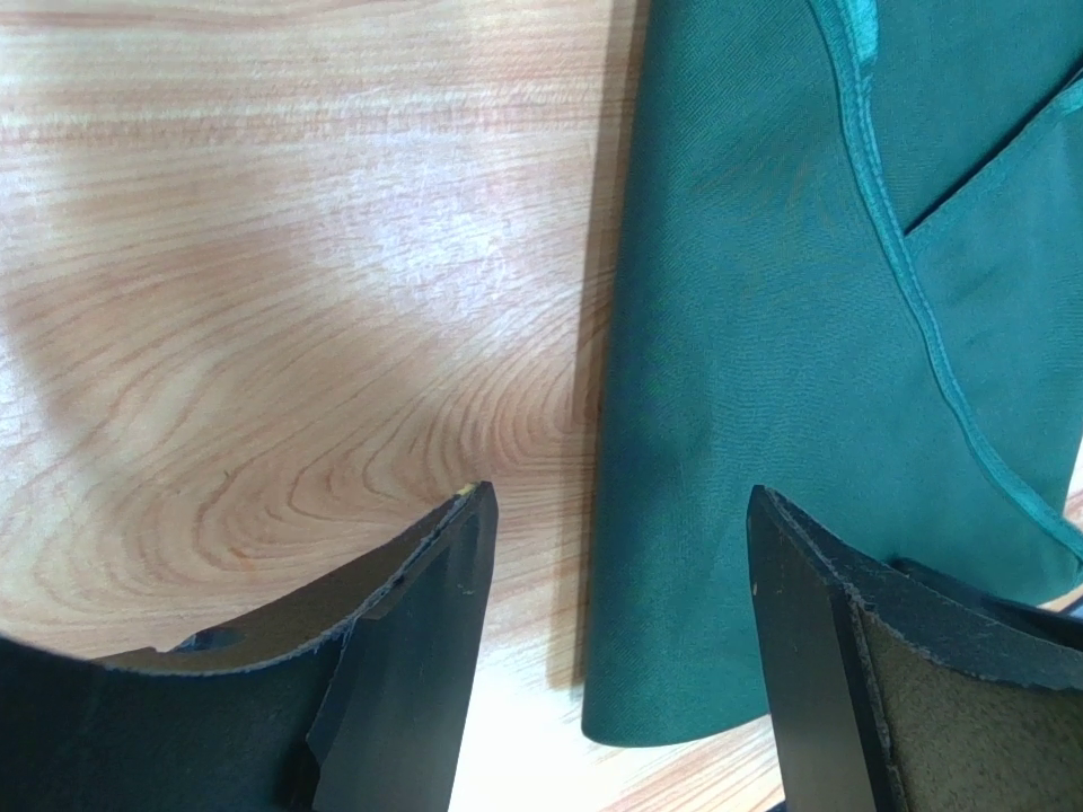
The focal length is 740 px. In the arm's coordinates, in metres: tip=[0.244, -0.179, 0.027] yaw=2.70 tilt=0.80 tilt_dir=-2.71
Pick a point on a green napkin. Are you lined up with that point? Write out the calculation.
Green napkin: pixel (901, 159)
Spot straight below the gripper: (568, 472)
Gap right in the picture: about 0.101 m
Gap up in the picture: about 0.070 m
Picture right, in the arm's axes = (cos(yaw), sin(yaw)) = (cos(2.70), sin(2.70)) = (-0.904, 0.427)
Picture up, in the arm's axes = (-sin(yaw), cos(yaw)) = (-0.427, -0.904)
Move = gap right * picture right + gap up * picture up = 0.101 * (-0.904, 0.427) + 0.070 * (-0.427, -0.904) = (-0.121, -0.020) m
Goal = tip + move = (0.244, -0.179) + (-0.121, -0.020) = (0.123, -0.199) m
Distance to move = sqrt((-0.121)^2 + (-0.020)^2) = 0.123 m
Lined up (within 0.02 m)? 0.123 >= 0.02, so no
